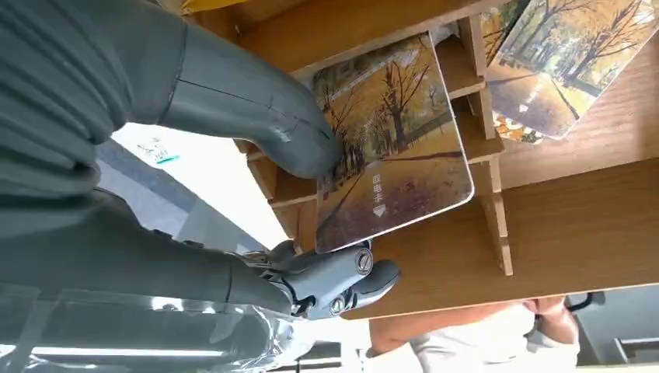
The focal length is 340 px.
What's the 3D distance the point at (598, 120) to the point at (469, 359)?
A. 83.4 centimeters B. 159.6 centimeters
A
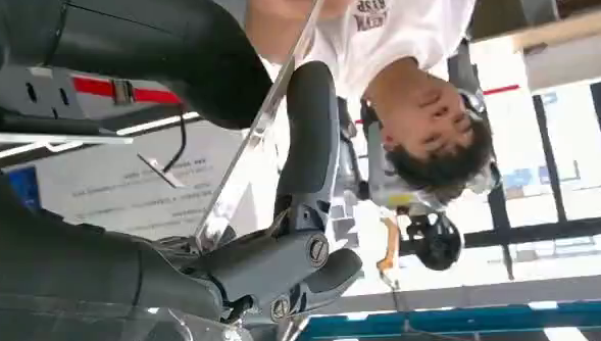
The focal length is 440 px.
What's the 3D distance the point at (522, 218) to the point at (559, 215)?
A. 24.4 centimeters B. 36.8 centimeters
B
